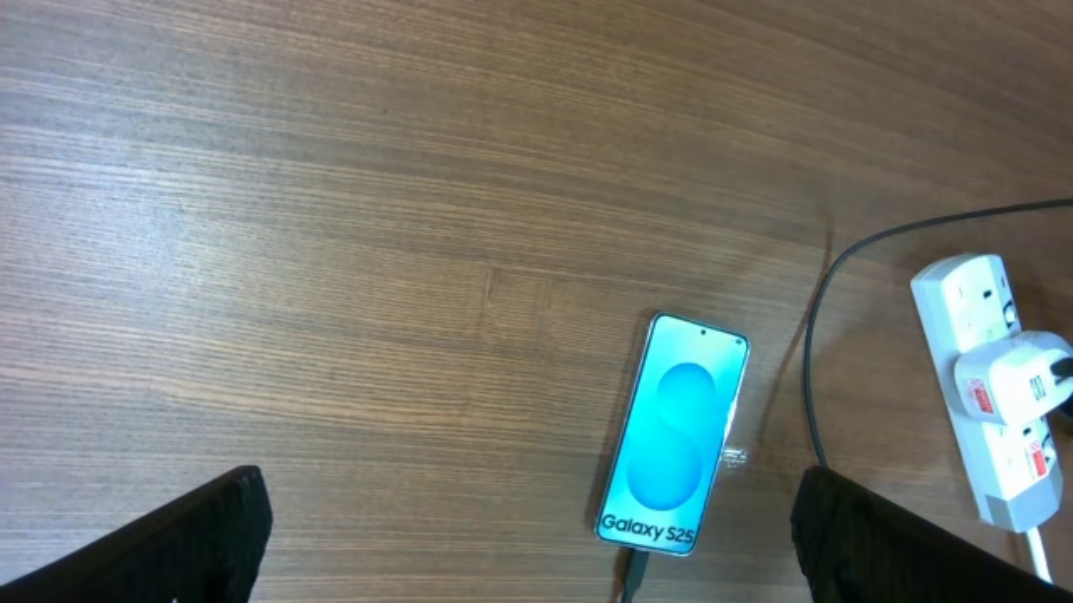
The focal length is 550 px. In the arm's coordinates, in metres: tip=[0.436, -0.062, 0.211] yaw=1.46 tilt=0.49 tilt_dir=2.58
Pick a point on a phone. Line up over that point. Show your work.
Phone: pixel (691, 371)
Spot straight below the gripper: (446, 354)
Offset right in the picture ≈ 0.151 m
Offset up in the picture ≈ -0.011 m
Picture right, in the arm's axes = (cos(yaw), sin(yaw)) = (cos(1.46), sin(1.46)) = (0.111, 0.994)
Picture up, in the arm's axes = (-sin(yaw), cos(yaw)) = (-0.994, 0.111)
Move = offset right * picture right + offset up * picture up = 0.151 * (0.111, 0.994) + (-0.011) * (-0.994, 0.111) = (0.028, 0.149) m
Target = tip + move = (0.436, -0.062) + (0.028, 0.149) = (0.464, 0.087) m
Distance to move = sqrt(0.028^2 + 0.149^2) = 0.152 m
Lined up before moving (within 0.02 m)? 0.152 >= 0.02, so no
